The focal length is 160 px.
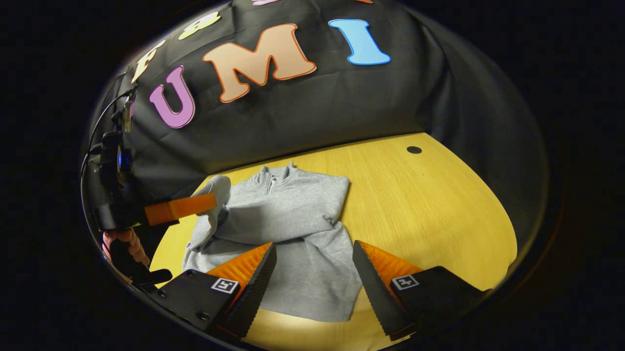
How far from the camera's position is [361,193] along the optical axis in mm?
374

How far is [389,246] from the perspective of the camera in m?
0.238

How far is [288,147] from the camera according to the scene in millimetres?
617

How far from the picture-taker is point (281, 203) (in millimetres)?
395

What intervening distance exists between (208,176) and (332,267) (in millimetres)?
788

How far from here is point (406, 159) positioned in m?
0.422

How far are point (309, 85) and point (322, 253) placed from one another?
0.576m

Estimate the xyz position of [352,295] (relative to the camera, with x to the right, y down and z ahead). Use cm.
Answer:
(6.3, 21.1, 17.8)

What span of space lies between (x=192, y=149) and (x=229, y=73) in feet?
1.408

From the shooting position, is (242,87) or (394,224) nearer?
(394,224)

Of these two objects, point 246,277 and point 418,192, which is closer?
point 246,277

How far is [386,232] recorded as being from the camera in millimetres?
265

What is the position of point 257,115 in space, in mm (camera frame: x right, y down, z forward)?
(-216, -280, 529)

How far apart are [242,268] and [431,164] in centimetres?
51.2

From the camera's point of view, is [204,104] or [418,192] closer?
[418,192]

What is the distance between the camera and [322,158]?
0.558 meters

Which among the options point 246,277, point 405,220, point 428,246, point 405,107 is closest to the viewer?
point 246,277

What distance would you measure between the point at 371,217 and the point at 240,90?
24.84 inches

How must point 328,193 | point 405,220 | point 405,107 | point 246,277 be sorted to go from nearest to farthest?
point 246,277, point 405,220, point 328,193, point 405,107

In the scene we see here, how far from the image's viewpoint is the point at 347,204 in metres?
0.358

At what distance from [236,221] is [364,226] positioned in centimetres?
30.9

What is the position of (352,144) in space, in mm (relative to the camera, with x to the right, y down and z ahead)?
(154, -154, 583)

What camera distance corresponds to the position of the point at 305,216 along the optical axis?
30.9 centimetres
